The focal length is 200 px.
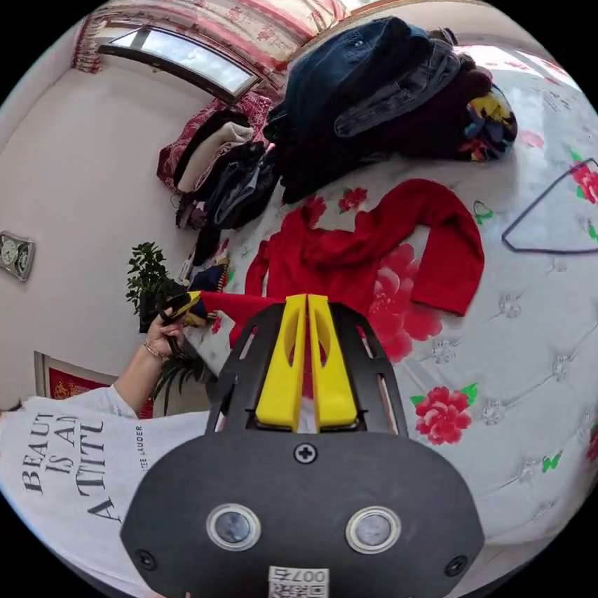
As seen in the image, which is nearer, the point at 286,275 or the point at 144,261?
the point at 286,275

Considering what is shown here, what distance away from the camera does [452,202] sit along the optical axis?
23.9 centimetres

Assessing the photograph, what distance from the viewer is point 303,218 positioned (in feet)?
1.747

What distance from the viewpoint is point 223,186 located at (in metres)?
0.644

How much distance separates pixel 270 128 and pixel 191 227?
1154 millimetres

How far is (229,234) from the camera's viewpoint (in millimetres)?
961

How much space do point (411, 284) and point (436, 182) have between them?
0.215 meters

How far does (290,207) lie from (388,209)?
1.215 feet

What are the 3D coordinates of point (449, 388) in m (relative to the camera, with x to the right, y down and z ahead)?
(0.193, 0.114, 0.191)

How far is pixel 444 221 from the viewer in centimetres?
24.7

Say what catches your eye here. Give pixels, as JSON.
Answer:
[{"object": "bed", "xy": [542, 350]}, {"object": "hanger", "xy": [556, 210]}, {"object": "piled clothes", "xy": [381, 84]}]

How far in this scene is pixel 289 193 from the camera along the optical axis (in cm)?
57.0

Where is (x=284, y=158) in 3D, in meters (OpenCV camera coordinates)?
(-0.039, -0.393, 0.468)

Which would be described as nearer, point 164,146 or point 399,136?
point 399,136

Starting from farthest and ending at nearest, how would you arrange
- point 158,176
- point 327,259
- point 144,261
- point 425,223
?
1. point 158,176
2. point 144,261
3. point 327,259
4. point 425,223

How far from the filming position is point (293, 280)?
0.453 meters

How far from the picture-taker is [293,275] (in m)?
0.456

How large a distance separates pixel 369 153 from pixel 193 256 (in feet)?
4.320
